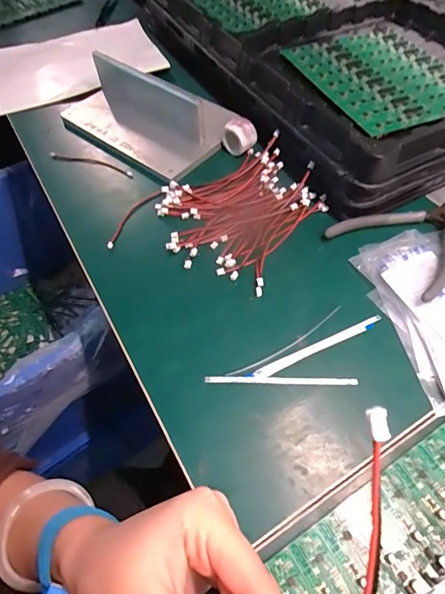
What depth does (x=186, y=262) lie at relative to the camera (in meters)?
0.36

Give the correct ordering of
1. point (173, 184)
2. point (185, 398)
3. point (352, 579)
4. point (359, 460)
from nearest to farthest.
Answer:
point (352, 579) < point (359, 460) < point (185, 398) < point (173, 184)

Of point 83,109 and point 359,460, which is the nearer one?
point 359,460

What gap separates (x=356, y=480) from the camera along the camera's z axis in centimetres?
26.1

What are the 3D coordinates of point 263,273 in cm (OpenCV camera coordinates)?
(3.8, -2.2, 35.3)

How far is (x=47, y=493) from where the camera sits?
26.9 cm

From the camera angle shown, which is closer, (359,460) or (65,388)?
(359,460)

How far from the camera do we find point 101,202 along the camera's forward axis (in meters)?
0.40

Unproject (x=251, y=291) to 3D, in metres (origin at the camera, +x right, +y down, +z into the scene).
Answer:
(0.026, -0.005, 0.345)

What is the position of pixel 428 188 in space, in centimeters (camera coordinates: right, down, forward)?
(21.8, -11.5, 39.7)

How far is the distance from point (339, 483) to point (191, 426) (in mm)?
112

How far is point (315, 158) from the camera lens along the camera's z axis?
1.254ft

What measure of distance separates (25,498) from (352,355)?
262mm

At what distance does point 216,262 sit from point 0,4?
2.295 ft

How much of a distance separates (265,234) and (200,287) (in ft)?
0.29

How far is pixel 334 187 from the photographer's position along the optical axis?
37.0 cm

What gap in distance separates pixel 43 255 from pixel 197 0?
56.6 cm

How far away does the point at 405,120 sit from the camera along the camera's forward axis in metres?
0.38

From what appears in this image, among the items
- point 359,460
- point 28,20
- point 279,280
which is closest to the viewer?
point 359,460

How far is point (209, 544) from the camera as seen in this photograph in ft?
0.50

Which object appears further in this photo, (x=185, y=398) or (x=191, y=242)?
(x=191, y=242)

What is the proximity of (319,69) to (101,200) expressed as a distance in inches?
11.52

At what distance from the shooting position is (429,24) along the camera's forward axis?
0.49m
